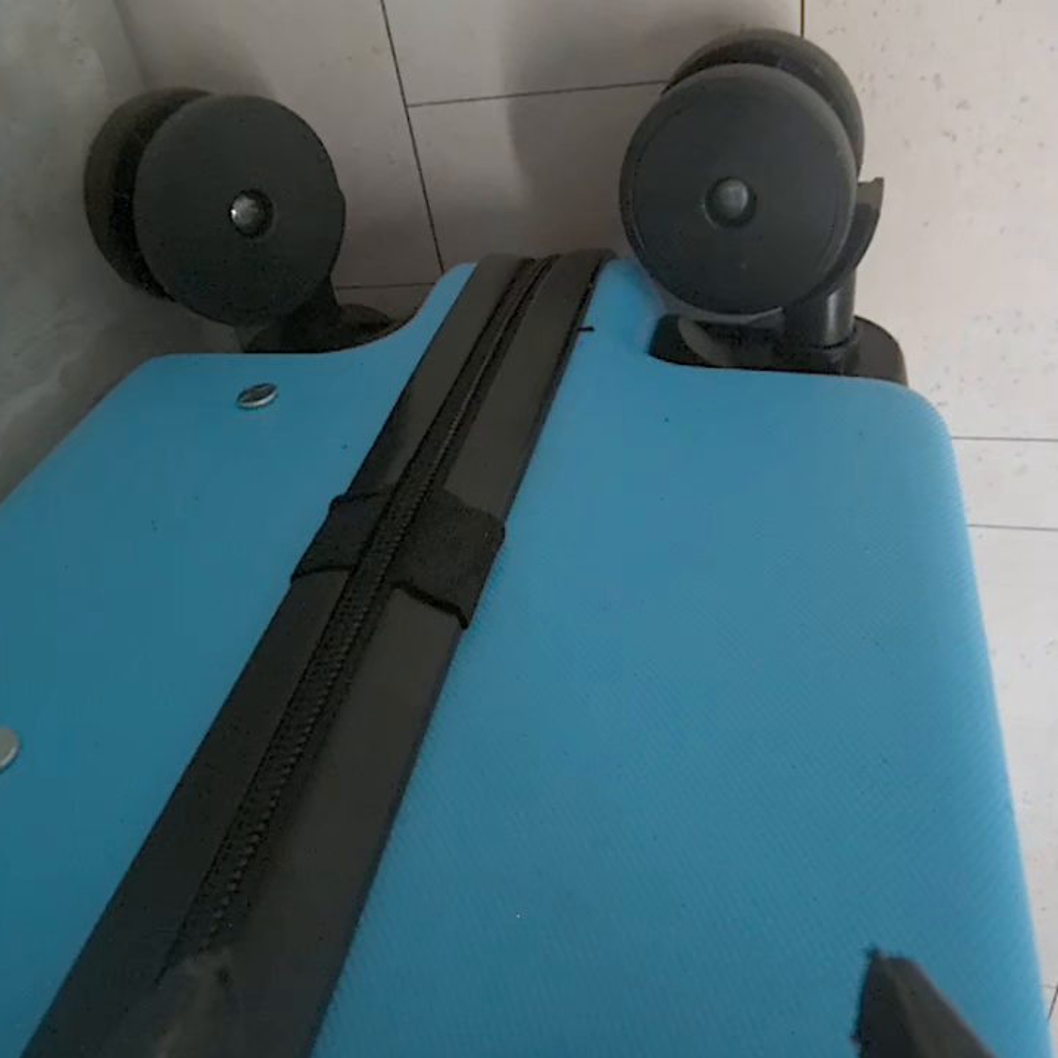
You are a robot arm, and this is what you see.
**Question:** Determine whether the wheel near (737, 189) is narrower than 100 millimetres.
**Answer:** Yes

